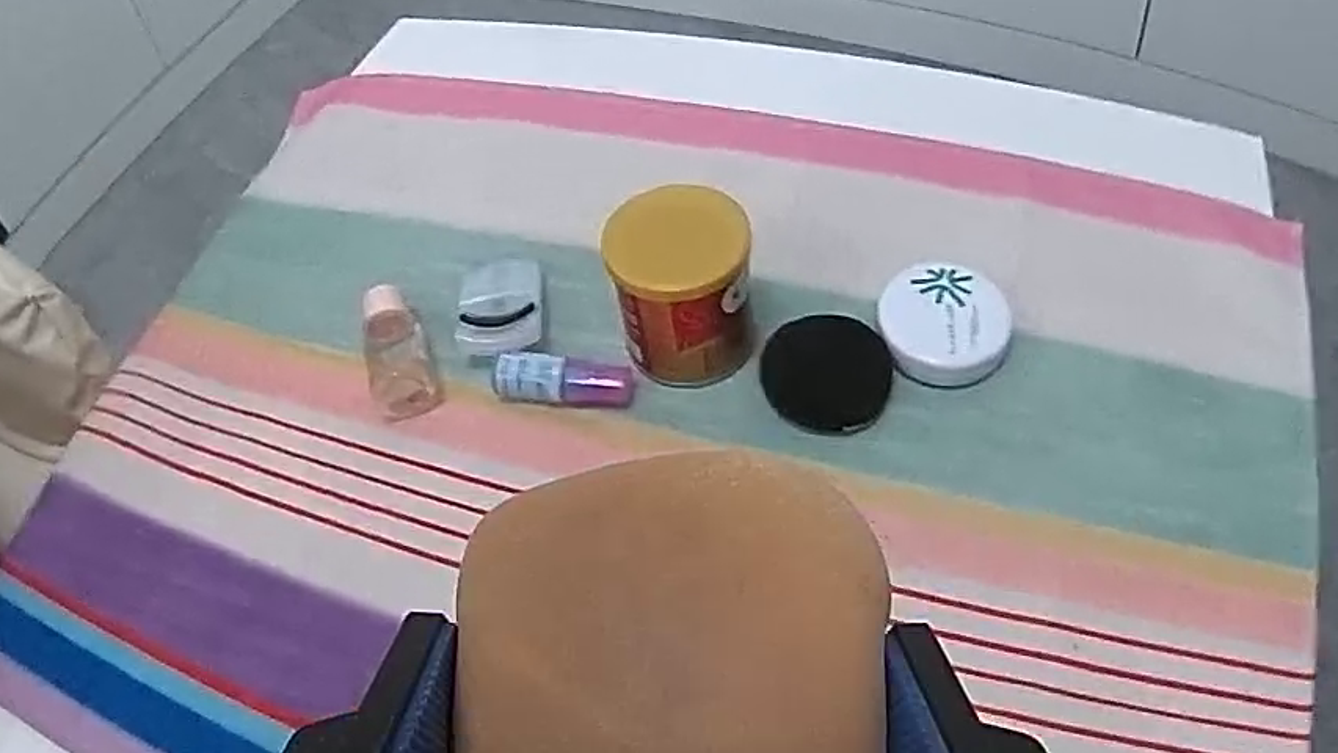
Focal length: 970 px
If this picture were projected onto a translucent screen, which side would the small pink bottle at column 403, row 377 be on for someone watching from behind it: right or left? right
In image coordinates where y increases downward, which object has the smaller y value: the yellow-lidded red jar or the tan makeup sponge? the yellow-lidded red jar
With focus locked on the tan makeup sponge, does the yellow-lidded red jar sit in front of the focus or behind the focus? behind the focus
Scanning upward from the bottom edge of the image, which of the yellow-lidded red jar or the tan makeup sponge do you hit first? the tan makeup sponge
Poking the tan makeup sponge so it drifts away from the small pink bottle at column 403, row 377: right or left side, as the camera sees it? left
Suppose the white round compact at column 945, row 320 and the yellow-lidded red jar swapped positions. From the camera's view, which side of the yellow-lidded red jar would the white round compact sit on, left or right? left
